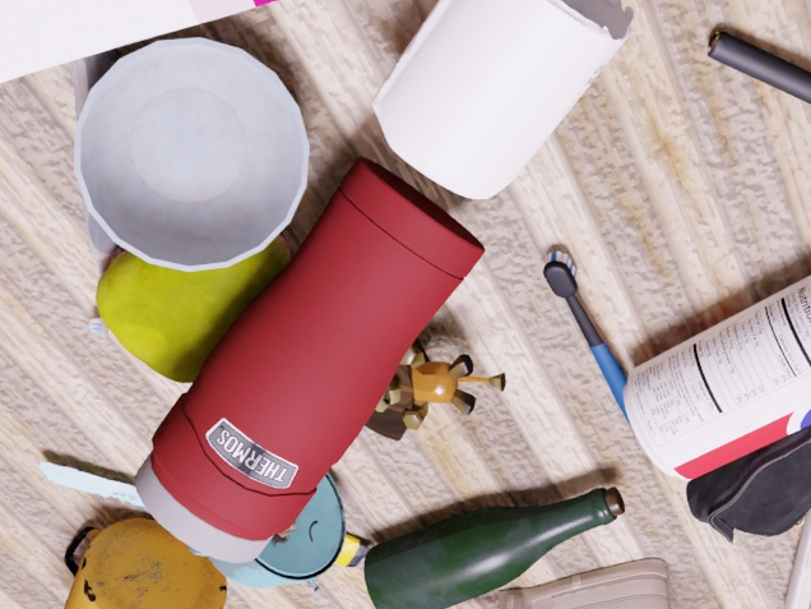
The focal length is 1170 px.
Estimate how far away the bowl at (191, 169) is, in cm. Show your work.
Edge pixels: (73, 153), (309, 153)
Actual size across the line of sight ≈ 11.1 cm
Apparent size = 309 - 73 = 236 px
Distance from the camera = focal length · actual size / apparent size = 1170 · 11.1 / 236 = 55.0 cm
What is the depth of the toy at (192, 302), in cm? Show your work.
Edge pixels: (101, 274), (279, 273)
Actual size across the line of sight ≈ 9.4 cm
Apparent size = √((279 - 101)² + (274 - 273)²) = 178 px
Distance from the camera = focal length · actual size / apparent size = 1170 · 9.4 / 178 = 61.8 cm
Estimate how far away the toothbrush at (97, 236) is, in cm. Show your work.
Edge pixels: (94, 54), (92, 332)
Actual size across the line of sight ≈ 14.2 cm
Apparent size = √((94 - 92)² + (332 - 54)²) = 278 px
Distance from the camera = focal length · actual size / apparent size = 1170 · 14.2 / 278 = 59.8 cm
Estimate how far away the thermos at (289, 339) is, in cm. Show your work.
Edge pixels: (431, 201), (182, 543)
Actual size across the line of sight ≈ 21.5 cm
Apparent size = √((431 - 182)² + (543 - 201)²) = 423 px
Distance from the camera = focal length · actual size / apparent size = 1170 · 21.5 / 423 = 59.5 cm
